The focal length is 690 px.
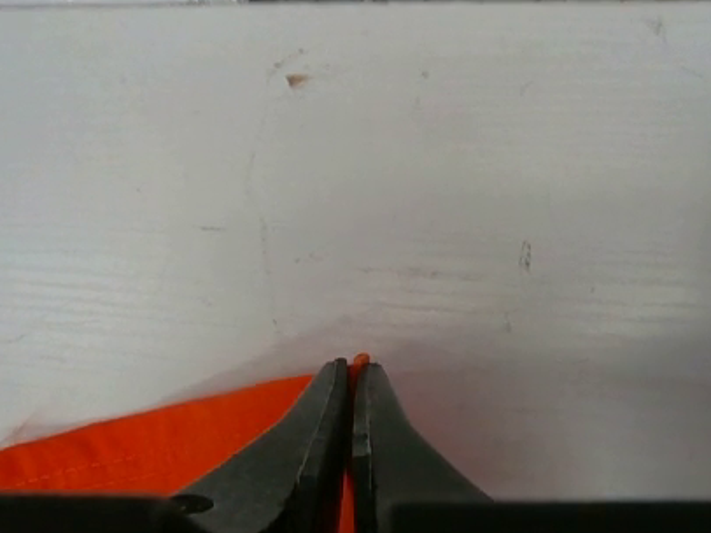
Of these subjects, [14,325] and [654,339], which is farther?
[14,325]

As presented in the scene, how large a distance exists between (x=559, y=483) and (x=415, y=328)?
54 millimetres

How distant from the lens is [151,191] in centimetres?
20.5

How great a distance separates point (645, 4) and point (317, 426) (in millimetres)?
141

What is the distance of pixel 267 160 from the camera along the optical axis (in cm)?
19.6

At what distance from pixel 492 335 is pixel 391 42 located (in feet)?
0.276

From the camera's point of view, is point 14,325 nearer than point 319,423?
No

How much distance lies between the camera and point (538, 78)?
0.180 meters

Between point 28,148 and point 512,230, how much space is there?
0.149 meters

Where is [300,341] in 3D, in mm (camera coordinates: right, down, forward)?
(-15, 21, 190)

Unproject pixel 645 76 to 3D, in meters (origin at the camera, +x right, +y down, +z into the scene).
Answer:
(0.074, -0.048, 0.173)

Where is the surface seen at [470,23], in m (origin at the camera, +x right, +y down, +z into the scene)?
(0.031, -0.064, 0.185)

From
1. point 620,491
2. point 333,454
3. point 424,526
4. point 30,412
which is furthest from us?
point 30,412

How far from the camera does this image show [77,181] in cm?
21.1

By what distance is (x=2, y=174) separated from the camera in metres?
0.218

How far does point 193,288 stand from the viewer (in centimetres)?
19.9

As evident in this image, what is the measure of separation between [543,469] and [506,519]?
152 mm

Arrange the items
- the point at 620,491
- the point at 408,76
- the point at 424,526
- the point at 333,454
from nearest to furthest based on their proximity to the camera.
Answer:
the point at 424,526, the point at 333,454, the point at 620,491, the point at 408,76

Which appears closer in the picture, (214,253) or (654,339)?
(654,339)

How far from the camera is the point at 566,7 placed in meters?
0.179

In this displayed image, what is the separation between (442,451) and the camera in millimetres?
179

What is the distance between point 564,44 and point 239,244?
0.103m

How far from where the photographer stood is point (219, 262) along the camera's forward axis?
198mm
